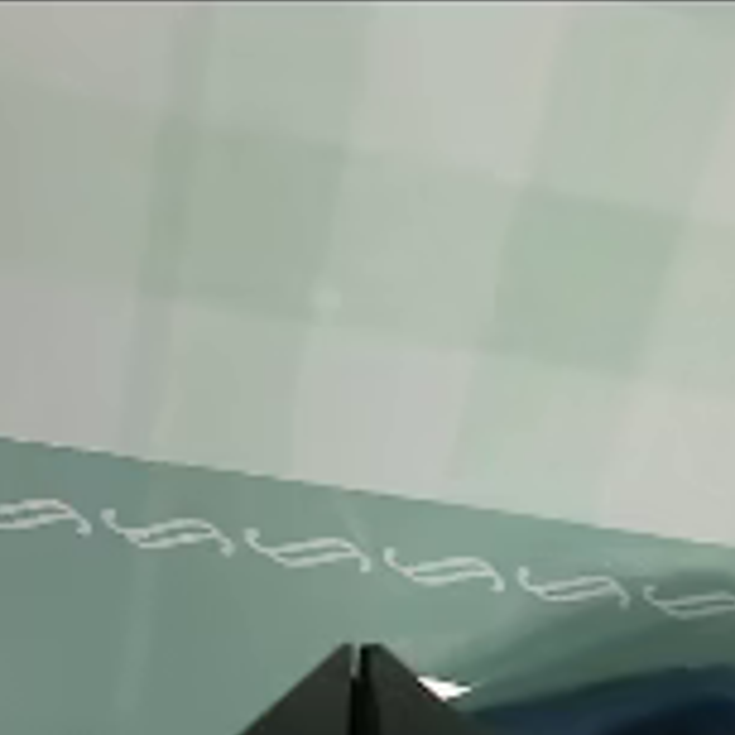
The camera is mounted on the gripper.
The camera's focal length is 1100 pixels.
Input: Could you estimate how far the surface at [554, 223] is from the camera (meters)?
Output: The camera is 0.267 m from the surface at [554, 223].
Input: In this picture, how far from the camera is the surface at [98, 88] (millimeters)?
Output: It's 244 mm away.
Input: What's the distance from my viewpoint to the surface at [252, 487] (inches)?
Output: It's roughly 11.2 in from the lens.
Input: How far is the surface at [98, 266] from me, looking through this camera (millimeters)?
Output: The depth is 258 mm.
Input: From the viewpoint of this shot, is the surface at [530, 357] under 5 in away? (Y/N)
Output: N
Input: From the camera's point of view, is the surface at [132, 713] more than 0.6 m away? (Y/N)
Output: N
